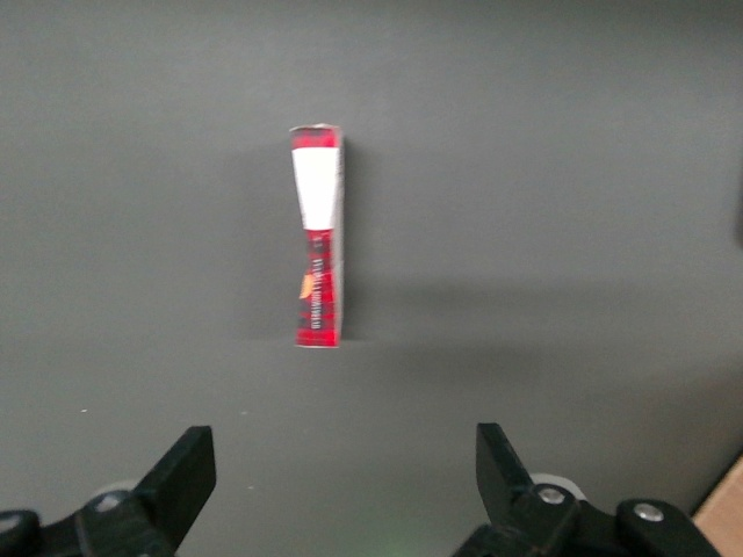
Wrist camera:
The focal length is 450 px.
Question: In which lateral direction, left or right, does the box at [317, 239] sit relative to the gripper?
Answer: left

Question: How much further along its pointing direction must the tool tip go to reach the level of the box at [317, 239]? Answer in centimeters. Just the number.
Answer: 27.0

